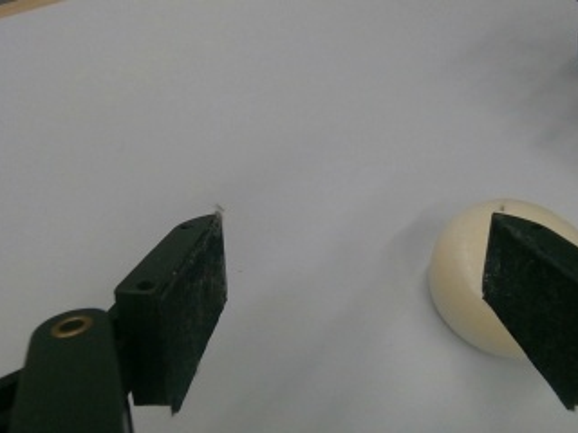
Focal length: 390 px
If I'm looking through this camera, how far away is the surface at (105,334)? Answer: 6.6 cm
The surface at (391,298) and the surface at (333,36): which is further from the camera? Answer: the surface at (333,36)
From where the camera stands, is the surface at (40,361) or the surface at (130,226) closer? Answer: the surface at (40,361)
So how far is the surface at (105,334) from the surface at (40,361)? Answer: 0.9 cm
camera to the surface at (27,313) longer than camera to the surface at (94,165)? Answer: no
What's the as-the-crow-flies distance from the surface at (94,165) to the surface at (333,36)? Answer: 20.4 cm
distance the surface at (130,226) and the surface at (391,298) Answer: 13.5 cm
